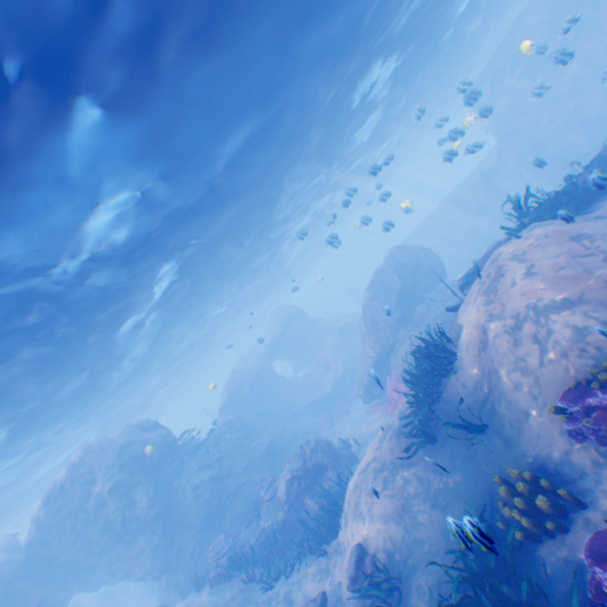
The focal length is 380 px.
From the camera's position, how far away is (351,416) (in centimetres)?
2403

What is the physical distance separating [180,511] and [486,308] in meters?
17.6

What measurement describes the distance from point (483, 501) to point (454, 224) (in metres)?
30.7

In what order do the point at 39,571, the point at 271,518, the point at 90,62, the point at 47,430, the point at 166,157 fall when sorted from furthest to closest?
1. the point at 47,430
2. the point at 39,571
3. the point at 271,518
4. the point at 166,157
5. the point at 90,62

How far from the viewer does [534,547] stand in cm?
622

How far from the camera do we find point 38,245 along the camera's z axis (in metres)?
10.2

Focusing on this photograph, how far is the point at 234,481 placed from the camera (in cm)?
1905

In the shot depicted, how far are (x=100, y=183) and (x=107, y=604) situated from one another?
28.0 meters

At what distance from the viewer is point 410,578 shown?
312 inches

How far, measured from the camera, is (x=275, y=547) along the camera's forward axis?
13.9m

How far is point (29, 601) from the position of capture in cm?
1535

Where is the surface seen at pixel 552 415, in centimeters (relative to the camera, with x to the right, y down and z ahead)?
(461, 208, 695)

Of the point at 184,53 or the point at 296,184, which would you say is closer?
the point at 184,53

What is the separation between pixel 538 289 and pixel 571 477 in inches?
140

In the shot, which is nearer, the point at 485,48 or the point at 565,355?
the point at 565,355

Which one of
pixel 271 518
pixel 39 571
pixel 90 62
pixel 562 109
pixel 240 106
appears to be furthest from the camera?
pixel 562 109

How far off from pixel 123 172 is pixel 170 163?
1779 mm

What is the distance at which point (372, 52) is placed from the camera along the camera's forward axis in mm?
17582

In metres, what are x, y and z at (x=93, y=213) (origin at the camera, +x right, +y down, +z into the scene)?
(-6.14, -2.62, 11.00)

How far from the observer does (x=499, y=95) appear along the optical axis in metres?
30.2

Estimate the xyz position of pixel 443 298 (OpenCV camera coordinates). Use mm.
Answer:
(7660, -209, 20796)

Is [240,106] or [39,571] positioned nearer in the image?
[240,106]

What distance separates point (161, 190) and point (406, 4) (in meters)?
13.4
